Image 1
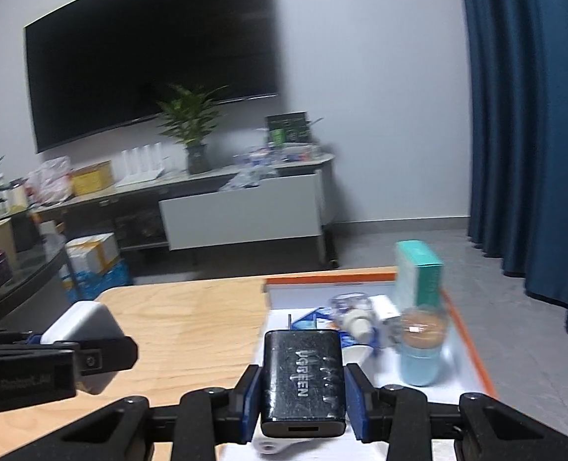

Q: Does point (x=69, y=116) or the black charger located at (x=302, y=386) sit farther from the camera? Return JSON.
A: {"answer": "point (x=69, y=116)"}
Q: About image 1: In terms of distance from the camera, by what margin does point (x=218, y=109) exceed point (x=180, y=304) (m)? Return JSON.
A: {"answer_m": 1.13}
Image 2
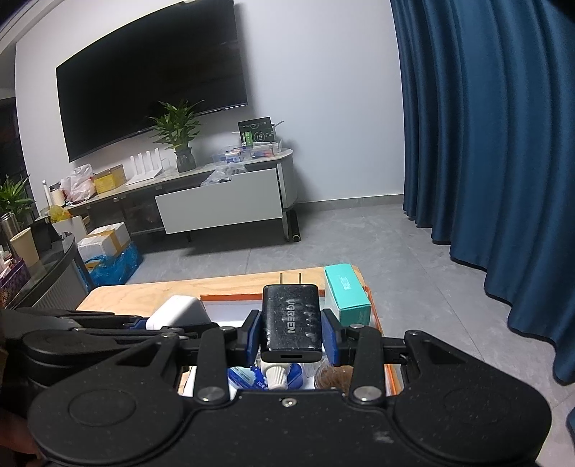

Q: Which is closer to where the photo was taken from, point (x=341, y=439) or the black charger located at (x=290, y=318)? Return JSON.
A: {"answer": "point (x=341, y=439)"}
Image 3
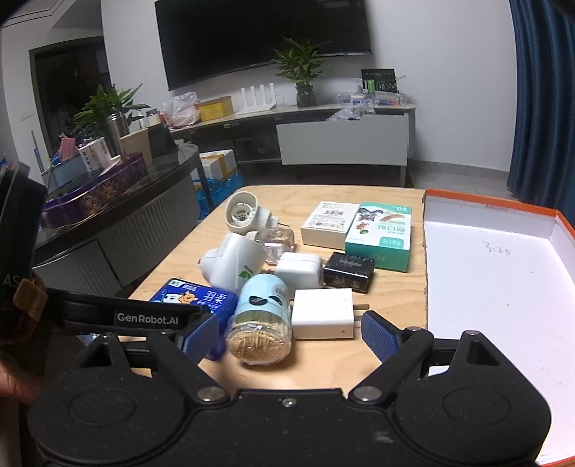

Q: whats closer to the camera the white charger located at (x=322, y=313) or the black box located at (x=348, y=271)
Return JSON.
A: {"answer": "white charger"}
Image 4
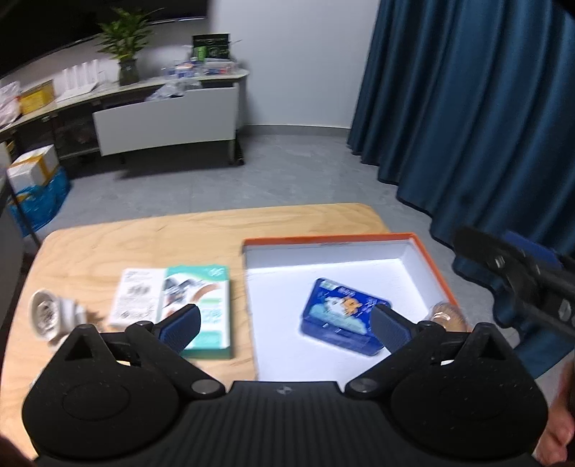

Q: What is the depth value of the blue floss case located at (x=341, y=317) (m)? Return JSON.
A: {"answer_m": 0.24}
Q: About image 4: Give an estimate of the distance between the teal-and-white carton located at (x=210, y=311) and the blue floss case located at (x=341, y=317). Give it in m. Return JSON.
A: {"answer_m": 0.12}
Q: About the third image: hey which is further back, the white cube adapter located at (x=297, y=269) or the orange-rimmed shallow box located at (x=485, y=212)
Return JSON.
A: {"answer": "orange-rimmed shallow box"}
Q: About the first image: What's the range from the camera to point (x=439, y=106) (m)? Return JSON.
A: {"answer_m": 1.55}
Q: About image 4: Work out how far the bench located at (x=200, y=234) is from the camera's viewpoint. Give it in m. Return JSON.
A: {"answer_m": 0.35}
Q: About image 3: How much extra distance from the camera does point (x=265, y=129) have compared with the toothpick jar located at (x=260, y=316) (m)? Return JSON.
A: {"answer_m": 1.13}
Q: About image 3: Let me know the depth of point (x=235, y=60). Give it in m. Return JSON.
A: {"answer_m": 1.28}
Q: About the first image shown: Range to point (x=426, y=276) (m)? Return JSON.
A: {"answer_m": 0.34}
